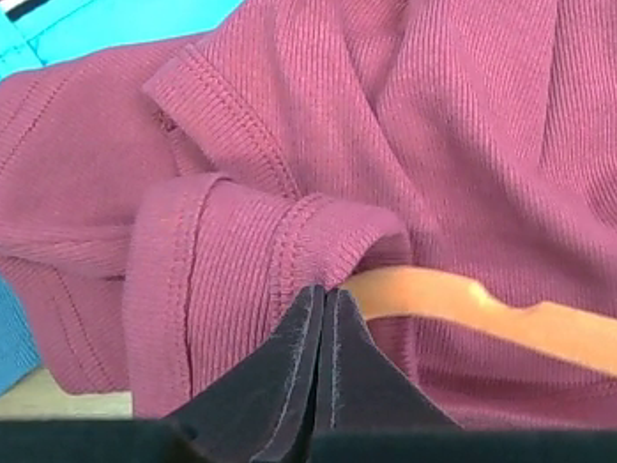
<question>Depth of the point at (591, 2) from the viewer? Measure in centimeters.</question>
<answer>20.7</answer>
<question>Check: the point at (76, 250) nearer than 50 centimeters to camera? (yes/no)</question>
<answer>Yes.</answer>
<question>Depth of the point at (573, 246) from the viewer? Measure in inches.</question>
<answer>7.7</answer>
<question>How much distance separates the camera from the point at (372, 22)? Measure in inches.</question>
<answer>8.3</answer>
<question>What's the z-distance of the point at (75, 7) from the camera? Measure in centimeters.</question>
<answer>23.3</answer>
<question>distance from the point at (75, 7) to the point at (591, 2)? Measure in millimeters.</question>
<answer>167</answer>
